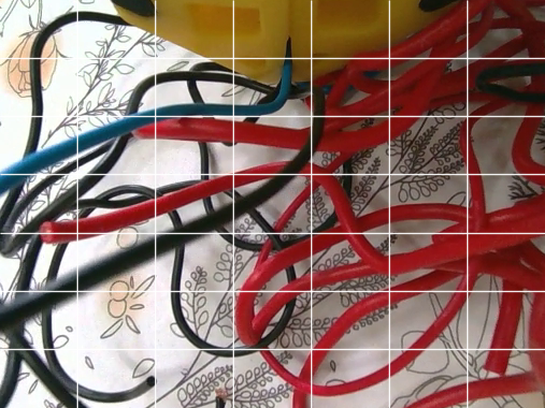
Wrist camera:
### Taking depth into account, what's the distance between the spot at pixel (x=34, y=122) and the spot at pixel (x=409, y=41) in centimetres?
9.5 cm

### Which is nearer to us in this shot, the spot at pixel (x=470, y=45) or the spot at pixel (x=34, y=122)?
the spot at pixel (x=470, y=45)

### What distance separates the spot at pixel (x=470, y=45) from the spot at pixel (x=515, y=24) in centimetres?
1.6 cm

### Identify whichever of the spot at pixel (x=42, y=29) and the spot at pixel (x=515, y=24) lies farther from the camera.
the spot at pixel (x=42, y=29)

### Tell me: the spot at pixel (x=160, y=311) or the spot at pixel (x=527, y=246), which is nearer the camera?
the spot at pixel (x=527, y=246)

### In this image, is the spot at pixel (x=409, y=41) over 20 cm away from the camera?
no

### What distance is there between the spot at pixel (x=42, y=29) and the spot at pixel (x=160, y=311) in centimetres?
8.4 cm

